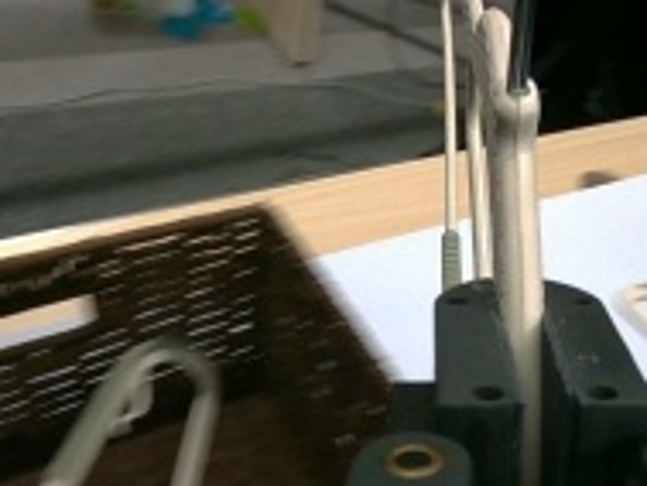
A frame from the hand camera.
> How far from the camera would you say the point at (597, 142) is?
A) 0.71 metres
B) 0.47 metres
A
> What's the camera depth reading for the point at (142, 207)?
A) 1.56 metres
B) 1.02 metres
A
> Depth estimate for the point at (368, 162), please.
A) 1.75 metres
B) 1.12 metres
C) 0.72 metres
D) 0.46 metres
A
> What distance is the point at (491, 347) from the camera at?
A) 0.02 metres
B) 0.03 metres
C) 0.09 metres
D) 0.05 metres
C
> Quick one: depth of the point at (220, 429)?
A) 0.70 metres
B) 0.23 metres
C) 1.21 metres
D) 0.40 metres
D
